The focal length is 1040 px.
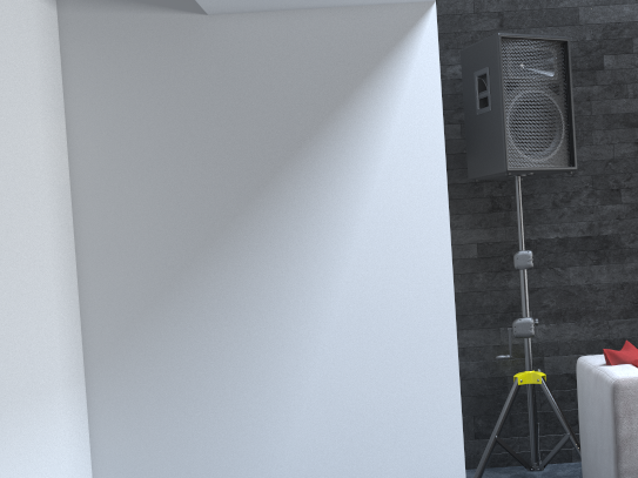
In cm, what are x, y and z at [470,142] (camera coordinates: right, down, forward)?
(79, -50, 543)

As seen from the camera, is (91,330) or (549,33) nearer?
(91,330)

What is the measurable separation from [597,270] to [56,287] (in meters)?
3.03

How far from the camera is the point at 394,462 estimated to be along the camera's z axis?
420 cm

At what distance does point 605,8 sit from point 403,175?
2220 millimetres

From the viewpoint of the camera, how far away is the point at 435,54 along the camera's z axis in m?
4.21

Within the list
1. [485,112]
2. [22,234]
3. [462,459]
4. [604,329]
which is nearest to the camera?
[22,234]

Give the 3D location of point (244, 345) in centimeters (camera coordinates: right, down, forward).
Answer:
(-30, 44, 427)

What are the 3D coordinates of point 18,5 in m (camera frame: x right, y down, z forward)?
(-1.07, -0.84, 3.93)

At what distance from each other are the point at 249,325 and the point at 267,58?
1082mm

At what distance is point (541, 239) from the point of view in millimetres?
5751

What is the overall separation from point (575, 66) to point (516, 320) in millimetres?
1503

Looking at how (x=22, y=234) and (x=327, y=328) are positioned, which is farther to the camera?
(x=327, y=328)

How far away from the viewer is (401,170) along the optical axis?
422 centimetres

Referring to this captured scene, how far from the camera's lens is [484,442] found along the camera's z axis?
5.76 m

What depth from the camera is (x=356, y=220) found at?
4231 mm

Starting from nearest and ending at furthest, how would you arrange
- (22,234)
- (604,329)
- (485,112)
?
(22,234), (485,112), (604,329)

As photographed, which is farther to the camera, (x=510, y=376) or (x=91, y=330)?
(x=510, y=376)

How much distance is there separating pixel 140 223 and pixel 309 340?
0.83m

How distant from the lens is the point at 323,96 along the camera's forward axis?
13.9 feet

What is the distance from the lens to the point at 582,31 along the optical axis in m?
5.74

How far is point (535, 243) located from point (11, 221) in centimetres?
305

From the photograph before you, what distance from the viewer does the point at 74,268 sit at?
4.31 m
